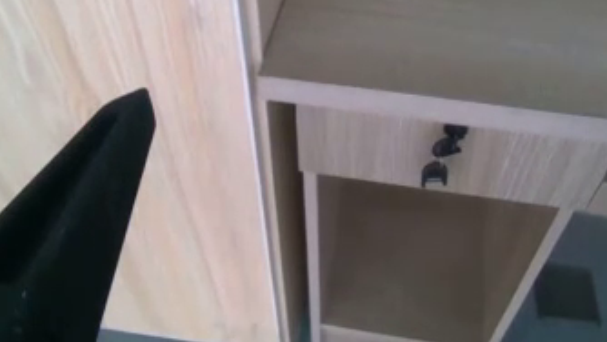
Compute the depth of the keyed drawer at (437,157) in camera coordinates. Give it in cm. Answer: roughly 55.3 cm
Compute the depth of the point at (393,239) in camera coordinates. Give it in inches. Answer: roughly 40.9 in
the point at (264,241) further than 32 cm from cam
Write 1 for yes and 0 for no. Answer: 1
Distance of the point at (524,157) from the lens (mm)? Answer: roughly 539 mm
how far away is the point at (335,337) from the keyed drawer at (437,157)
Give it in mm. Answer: roughly 534 mm
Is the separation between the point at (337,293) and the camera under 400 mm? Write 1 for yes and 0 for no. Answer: 0
